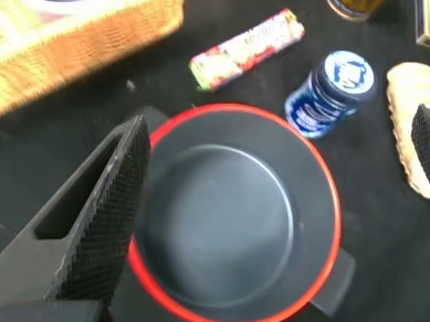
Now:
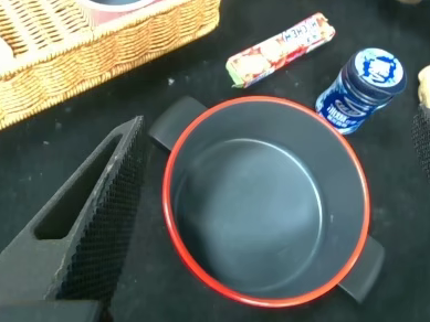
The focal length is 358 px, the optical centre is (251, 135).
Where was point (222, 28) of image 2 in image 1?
[185, 25]
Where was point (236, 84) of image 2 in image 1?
[202, 88]
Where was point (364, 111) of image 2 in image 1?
[334, 116]
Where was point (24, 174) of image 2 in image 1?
out of view
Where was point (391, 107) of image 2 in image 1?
[361, 111]
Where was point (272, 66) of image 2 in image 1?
[240, 68]
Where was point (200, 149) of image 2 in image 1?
[163, 158]
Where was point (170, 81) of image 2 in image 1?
[129, 83]
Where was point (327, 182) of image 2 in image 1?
[297, 189]
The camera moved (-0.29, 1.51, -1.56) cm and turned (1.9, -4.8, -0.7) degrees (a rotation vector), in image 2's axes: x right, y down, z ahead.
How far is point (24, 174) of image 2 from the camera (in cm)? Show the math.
Same point in image 1: out of view, so can't triangulate
Depth by eye ≈ 27.4 cm
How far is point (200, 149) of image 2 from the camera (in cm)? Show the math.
Same point in image 1: (163, 158)
Lens distortion: small
Without the rotation = (163, 158) rotated by (-1.9, 4.8, 0.7) degrees = (194, 169)
Parallax in y = 169 − 149 = 20 px
Pixels from centre = 169 − 135 = 34 px
Depth = (focal length × move down − pixels from centre × move ahead) ÷ parallax = (358 × 1.51 − 34 × (-1.56)) ÷ 20 = (540.58 − (-53.04)) ÷ 20 = 593.62 ÷ 20 = 29.7 cm
